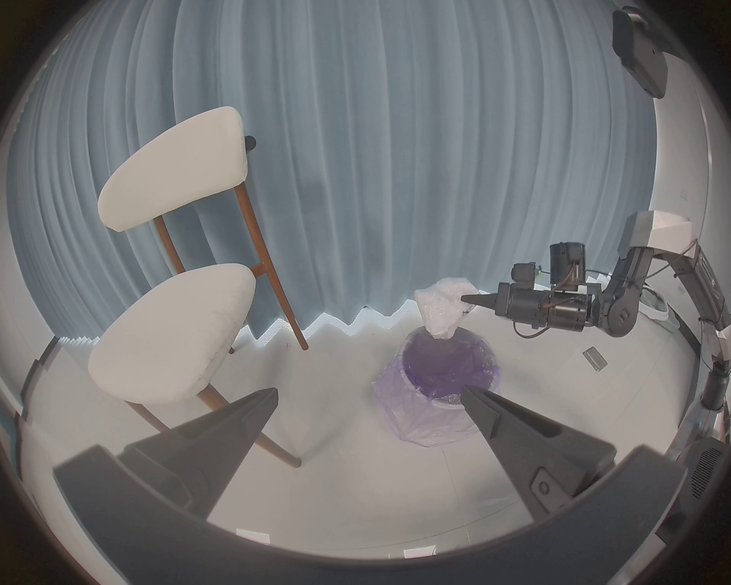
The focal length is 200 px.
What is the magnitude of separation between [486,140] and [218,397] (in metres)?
0.968

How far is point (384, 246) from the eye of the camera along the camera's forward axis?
0.650 meters

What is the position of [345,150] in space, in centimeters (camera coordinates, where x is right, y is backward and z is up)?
(-5.7, -51.0, 42.5)

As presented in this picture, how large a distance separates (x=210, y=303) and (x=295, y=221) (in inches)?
17.19

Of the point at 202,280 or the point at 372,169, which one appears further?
the point at 372,169

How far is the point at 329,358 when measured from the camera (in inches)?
28.22

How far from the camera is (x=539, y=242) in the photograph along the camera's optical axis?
2.430ft

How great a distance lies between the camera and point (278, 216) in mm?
564

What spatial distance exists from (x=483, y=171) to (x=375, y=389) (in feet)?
2.587

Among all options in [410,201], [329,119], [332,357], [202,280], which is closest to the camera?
[202,280]

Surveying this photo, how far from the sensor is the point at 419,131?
50.3 centimetres

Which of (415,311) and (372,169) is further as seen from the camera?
(415,311)

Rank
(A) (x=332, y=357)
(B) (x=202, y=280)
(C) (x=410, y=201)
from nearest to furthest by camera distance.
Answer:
(B) (x=202, y=280), (C) (x=410, y=201), (A) (x=332, y=357)

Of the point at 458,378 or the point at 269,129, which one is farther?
the point at 269,129

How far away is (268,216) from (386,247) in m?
0.386

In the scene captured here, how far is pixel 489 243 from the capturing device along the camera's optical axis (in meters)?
0.690

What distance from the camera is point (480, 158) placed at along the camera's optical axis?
55.8 cm

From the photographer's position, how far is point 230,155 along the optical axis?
27.3 centimetres

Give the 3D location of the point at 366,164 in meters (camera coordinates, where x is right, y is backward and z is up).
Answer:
(0.005, -0.538, 0.391)

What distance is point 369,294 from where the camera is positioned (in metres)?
0.839

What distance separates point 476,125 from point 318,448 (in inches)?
44.47

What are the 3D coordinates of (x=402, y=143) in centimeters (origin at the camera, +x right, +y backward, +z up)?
(11.2, -49.9, 44.6)

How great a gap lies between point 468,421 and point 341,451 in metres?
0.352
